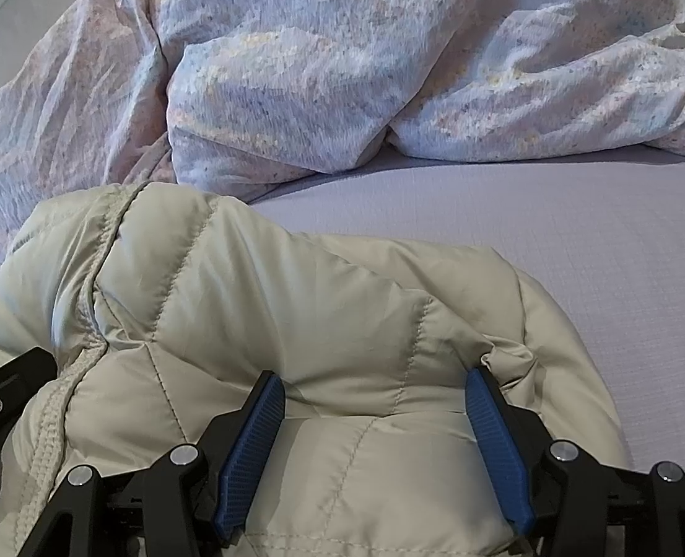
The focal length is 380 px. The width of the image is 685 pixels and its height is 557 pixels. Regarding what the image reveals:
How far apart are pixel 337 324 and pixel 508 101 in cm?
23.4

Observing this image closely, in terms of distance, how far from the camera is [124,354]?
10.6 cm

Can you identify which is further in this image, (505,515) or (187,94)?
(187,94)

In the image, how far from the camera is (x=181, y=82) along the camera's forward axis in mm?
301

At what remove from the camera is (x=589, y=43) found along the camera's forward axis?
215 mm

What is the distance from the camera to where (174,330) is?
107 mm

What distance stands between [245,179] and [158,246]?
225 mm

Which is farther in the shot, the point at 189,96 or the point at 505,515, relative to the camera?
the point at 189,96

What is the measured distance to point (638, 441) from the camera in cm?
9.8

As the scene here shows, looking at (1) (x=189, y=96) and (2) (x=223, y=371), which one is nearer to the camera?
(2) (x=223, y=371)

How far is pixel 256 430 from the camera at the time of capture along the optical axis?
0.087 m

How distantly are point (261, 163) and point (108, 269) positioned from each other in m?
0.228

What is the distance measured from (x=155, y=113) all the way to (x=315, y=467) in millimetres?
368

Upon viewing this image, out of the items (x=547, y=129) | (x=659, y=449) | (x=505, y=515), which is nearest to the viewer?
(x=505, y=515)

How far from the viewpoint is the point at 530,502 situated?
57 millimetres

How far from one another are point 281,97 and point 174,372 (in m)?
0.244

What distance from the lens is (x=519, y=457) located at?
0.067 m

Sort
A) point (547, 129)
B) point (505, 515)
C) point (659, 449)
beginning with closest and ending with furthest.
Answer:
point (505, 515) < point (659, 449) < point (547, 129)

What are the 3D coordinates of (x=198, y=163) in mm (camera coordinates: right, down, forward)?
(-131, -102, 317)

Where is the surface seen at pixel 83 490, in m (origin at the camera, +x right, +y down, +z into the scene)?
(-0.055, 0.043, 0.056)

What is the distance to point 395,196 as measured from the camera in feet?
0.883

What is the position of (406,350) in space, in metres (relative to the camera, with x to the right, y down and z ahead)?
(0.018, 0.020, 0.104)
